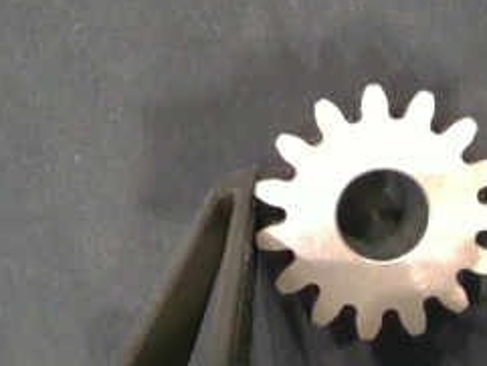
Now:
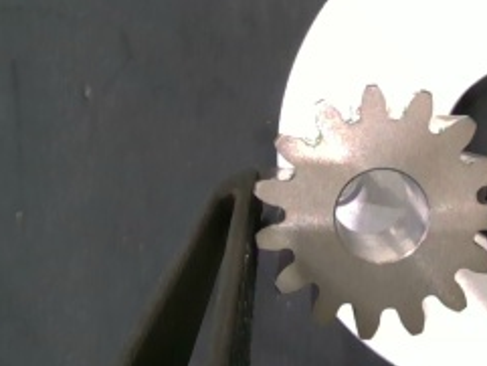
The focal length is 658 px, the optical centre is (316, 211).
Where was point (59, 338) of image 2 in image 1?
out of view
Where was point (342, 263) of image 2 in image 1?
moved
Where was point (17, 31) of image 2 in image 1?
out of view
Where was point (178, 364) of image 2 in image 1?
on the gripper
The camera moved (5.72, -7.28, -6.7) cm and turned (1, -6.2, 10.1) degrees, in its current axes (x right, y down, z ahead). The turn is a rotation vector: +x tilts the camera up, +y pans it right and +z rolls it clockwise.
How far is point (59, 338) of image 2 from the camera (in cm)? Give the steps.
Same point in image 1: out of view, so can't triangulate
Estimated depth ~ 19.5 cm
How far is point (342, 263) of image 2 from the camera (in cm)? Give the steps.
Same point in image 1: it moved, so can't triangulate
Estimated depth ~ 10.7 cm
